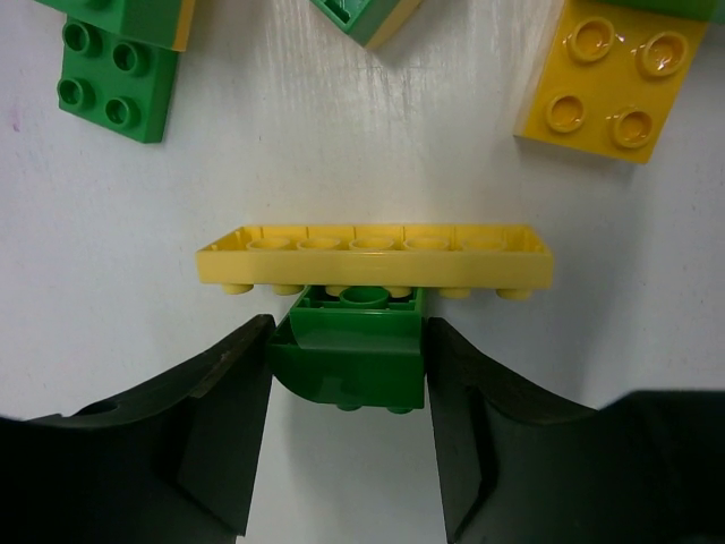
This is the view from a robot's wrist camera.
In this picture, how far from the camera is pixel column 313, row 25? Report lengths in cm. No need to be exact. 13cm.
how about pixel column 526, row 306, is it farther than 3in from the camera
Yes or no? Yes.
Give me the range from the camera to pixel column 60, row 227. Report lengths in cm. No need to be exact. 16cm.
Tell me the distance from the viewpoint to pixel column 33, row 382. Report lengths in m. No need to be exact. 0.19m.
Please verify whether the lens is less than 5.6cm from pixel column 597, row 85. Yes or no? No.
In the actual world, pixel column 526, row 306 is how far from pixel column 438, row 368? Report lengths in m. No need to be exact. 0.04m.
